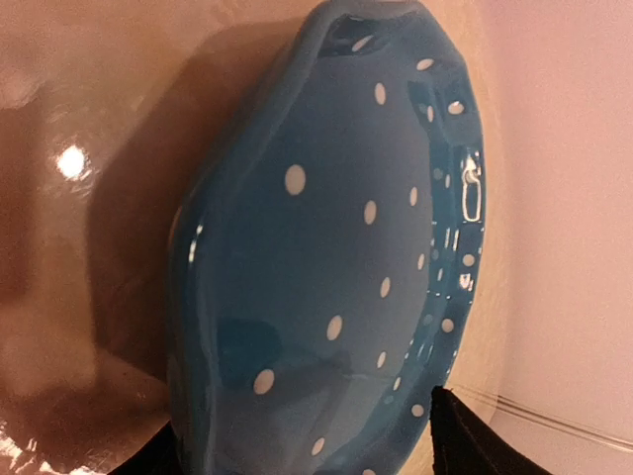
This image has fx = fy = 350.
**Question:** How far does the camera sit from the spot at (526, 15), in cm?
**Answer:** 20.6 cm

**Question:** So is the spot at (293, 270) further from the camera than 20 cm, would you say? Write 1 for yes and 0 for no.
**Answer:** 0

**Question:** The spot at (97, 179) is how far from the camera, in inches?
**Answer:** 2.6 in

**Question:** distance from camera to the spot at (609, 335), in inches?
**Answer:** 15.8 in

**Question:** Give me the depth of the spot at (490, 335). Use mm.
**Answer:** 398 mm

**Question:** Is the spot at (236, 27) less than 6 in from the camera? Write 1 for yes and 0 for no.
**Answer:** 1

